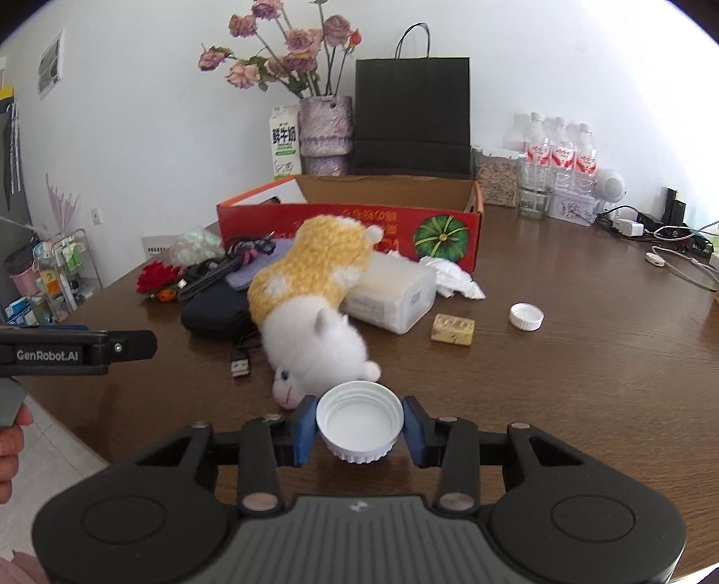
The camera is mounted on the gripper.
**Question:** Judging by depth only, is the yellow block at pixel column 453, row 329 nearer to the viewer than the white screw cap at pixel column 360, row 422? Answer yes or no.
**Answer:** no

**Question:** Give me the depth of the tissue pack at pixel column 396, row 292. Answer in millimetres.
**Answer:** The tissue pack at pixel column 396, row 292 sits about 248 mm away.

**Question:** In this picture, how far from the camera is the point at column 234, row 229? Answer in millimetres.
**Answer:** Roughly 403 mm from the viewpoint.

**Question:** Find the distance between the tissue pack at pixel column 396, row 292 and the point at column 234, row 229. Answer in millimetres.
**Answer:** It comes to 265 mm.

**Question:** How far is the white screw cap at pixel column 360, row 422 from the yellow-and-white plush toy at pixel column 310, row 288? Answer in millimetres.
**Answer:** 114 mm or so.

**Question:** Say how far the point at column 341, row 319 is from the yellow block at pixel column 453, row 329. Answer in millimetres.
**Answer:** Just about 100 mm.

